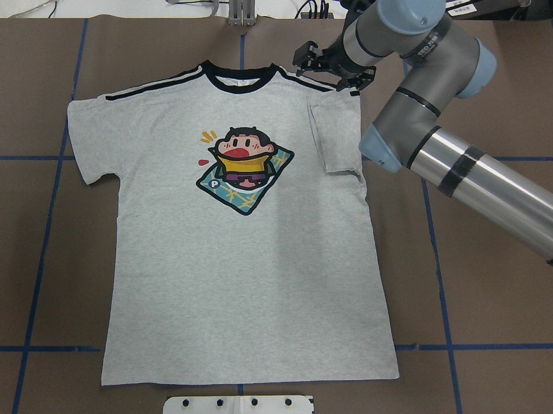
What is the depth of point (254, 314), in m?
0.776
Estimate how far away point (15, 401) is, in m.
0.718
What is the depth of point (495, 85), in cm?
98.0
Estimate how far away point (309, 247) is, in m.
0.822
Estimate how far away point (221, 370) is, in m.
0.739
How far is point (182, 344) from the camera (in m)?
0.758
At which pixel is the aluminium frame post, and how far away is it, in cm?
(241, 12), 99.2 cm
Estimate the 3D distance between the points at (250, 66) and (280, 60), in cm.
7.9
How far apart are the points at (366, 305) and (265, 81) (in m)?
0.559
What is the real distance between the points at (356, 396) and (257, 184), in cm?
45.2
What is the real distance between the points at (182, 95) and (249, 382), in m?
0.644
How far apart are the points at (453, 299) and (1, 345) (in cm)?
87.0
